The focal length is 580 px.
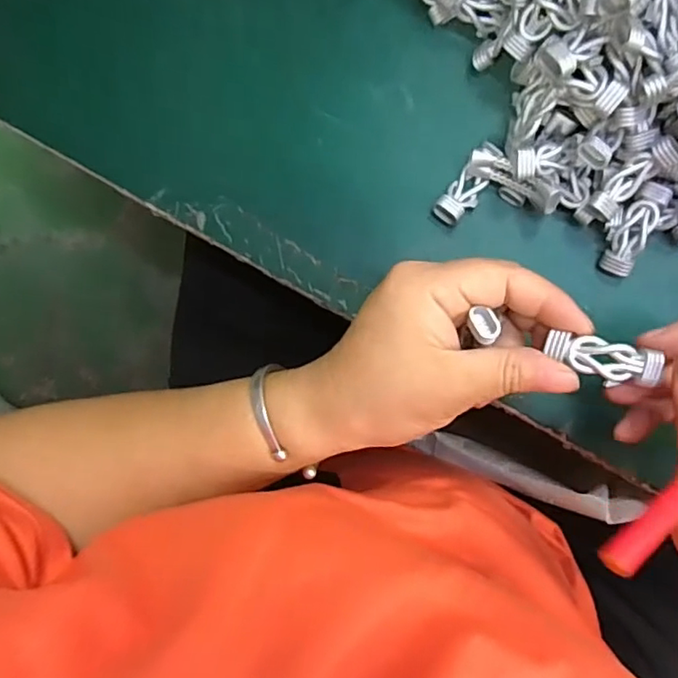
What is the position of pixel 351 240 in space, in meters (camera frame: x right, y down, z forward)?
(0.007, -0.053, 0.310)

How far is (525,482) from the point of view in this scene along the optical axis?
39.5cm

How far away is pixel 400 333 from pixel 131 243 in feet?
3.292

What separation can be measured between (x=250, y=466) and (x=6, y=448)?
0.356 feet

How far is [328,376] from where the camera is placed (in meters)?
0.239

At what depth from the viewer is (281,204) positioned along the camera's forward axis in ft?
1.033

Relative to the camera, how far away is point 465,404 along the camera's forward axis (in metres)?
0.230

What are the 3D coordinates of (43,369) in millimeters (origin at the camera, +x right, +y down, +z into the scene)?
(-574, 60, 1158)

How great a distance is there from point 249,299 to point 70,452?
0.258 meters

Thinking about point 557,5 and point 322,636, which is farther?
point 557,5

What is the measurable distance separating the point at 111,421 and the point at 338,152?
0.176 m

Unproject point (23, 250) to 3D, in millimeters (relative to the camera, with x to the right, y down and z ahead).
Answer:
(-599, -169, 1135)

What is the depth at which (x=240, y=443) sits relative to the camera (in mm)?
251

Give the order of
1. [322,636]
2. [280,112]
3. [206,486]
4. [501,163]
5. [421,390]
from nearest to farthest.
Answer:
[322,636] < [421,390] < [206,486] < [501,163] < [280,112]

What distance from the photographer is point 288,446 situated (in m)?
0.248

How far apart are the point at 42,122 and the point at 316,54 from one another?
15.9cm

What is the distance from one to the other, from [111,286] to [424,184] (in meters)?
0.972

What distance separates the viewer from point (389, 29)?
0.989 ft

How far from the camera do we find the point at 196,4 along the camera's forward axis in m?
0.319

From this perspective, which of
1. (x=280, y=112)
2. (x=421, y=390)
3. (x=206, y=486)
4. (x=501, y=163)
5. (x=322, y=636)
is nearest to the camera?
(x=322, y=636)

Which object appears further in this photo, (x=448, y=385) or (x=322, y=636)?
(x=448, y=385)

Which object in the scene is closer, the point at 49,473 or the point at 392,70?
the point at 49,473

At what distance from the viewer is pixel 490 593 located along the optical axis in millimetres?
238
